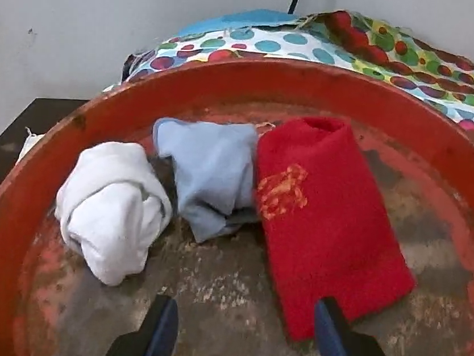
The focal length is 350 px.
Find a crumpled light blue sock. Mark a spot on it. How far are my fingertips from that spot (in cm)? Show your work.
Where the fingertips would meet: pixel (243, 300), depth: about 13.1 cm
Crumpled light blue sock: pixel (213, 181), depth: about 16.9 cm
Forward = object depth - fingertip depth = 16.9 - 13.1 = 3.8 cm
Right of the fingertips: about -1.5 cm
Down from the fingertips: about -4.8 cm
Total distance = sqrt(forward^2 + right^2 + down^2) = sqrt(3.8^2 + (-1.5)^2 + (-4.8)^2) = 6.3 cm
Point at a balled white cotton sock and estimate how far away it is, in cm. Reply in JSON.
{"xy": [115, 208], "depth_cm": 15.4}
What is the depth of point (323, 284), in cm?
14.8
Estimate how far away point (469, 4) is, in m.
0.29
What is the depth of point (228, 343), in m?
0.16
